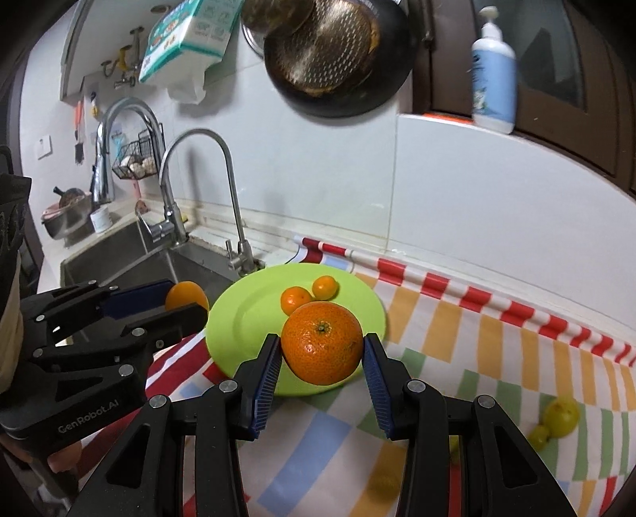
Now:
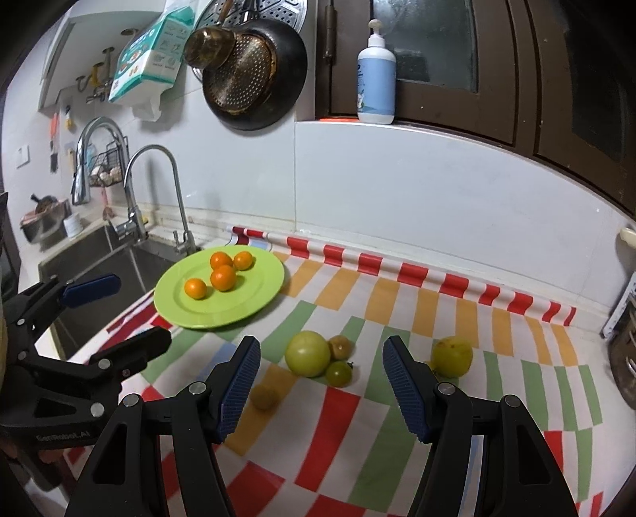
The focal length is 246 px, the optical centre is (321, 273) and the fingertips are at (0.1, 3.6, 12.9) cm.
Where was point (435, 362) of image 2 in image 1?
[549, 426]
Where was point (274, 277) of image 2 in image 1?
[370, 314]
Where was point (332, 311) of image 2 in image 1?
[443, 363]
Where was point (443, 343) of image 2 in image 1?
[558, 404]
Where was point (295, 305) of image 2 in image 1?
[401, 355]
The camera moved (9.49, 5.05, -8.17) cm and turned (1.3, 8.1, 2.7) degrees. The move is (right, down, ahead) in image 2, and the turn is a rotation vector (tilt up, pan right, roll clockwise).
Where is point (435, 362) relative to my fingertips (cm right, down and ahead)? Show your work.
Same point in image 1: (549, 426)
Lens distortion: too large to triangulate
Estimated depth ≈ 23.6 cm
Right of the camera ≈ 12.5 cm
Down from the camera ≈ 9.8 cm
Offset = (right, down, depth) - fingertips = (12.5, 9.8, 23.6) - (0.1, 3.6, 12.9) = (12.4, 6.2, 10.7) cm
Is that point where the fingertips would close? no
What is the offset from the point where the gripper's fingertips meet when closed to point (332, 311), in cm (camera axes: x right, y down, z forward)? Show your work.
Same point in image 1: (443, 363)
Lens distortion: too large to triangulate
Estimated depth ≈ 34.0 cm
Right of the camera = (x - centre x) * depth / focal length = (332 - 321) * 34.0 / 246 = 1.5 cm
Down from the camera = (y - centre y) * depth / focal length = (311 - 273) * 34.0 / 246 = 5.3 cm
Offset = (right, down, depth) - fingertips = (1.5, 5.3, 34.0) - (0.1, 3.6, 12.9) = (1.4, 1.7, 21.1) cm
Is that point where the fingertips would close? no
